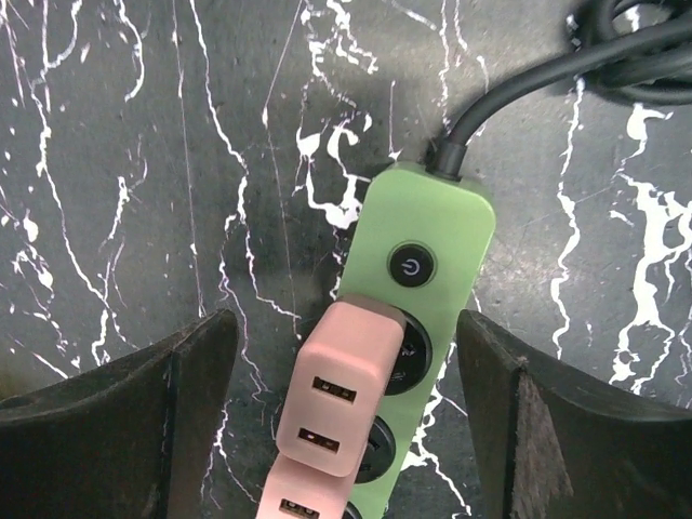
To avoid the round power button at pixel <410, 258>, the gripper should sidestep left.
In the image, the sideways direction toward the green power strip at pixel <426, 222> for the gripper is right.
